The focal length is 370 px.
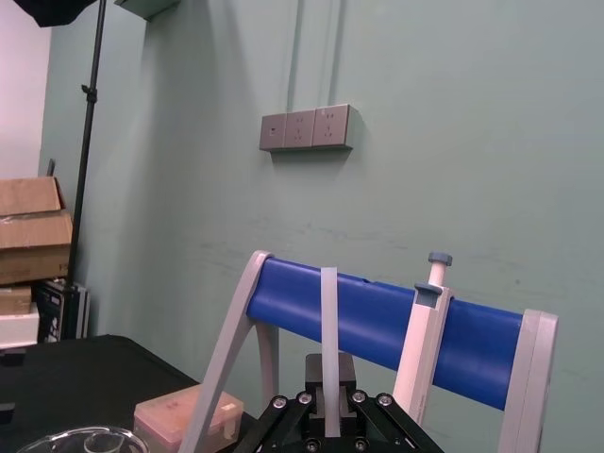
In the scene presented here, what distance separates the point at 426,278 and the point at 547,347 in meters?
0.450

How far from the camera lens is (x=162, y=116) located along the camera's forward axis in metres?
1.363

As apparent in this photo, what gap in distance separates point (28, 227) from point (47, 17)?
91.1cm

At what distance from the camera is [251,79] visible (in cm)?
105.2

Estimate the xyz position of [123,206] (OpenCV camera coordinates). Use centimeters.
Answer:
(-75.5, -11.0, 153.1)

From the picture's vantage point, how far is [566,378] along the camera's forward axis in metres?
0.545

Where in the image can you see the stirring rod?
[327,349]

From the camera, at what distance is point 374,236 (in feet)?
2.525

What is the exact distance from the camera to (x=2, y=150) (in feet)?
7.245

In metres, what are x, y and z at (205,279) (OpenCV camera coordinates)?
(-0.307, 0.145, 1.137)

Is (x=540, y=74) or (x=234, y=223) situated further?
(x=234, y=223)

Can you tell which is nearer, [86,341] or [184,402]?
[184,402]

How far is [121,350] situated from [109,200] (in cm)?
106.0

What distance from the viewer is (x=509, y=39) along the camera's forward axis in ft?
2.063

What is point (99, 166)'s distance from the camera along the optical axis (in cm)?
171.4

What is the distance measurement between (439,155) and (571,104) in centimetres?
21.0

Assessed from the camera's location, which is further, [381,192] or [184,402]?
[381,192]

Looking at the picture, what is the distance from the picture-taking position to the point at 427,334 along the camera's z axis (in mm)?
268
